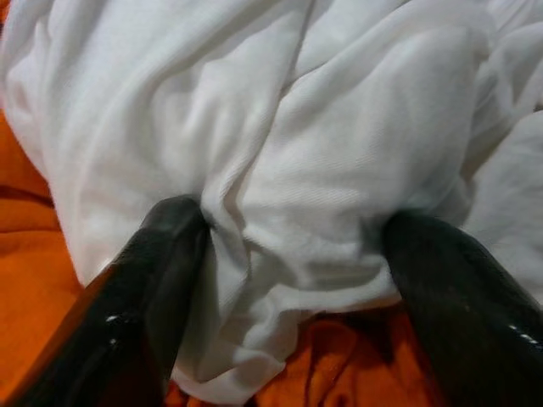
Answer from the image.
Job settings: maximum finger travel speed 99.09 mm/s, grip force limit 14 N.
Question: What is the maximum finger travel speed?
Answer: The maximum finger travel speed is 99.09 mm/s.

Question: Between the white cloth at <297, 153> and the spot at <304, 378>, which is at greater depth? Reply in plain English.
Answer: The spot at <304, 378> is further.

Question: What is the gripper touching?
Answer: The gripper's fingers appear to be touching the white cloth.

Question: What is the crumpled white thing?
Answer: It is a piece of white fabric, possibly a garment.

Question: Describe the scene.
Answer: A crumpled white cloth lies on top of orange fabric. Two dark, shiny gripper fingers reach in from the lower left and lower right, with their tips against the white cloth.

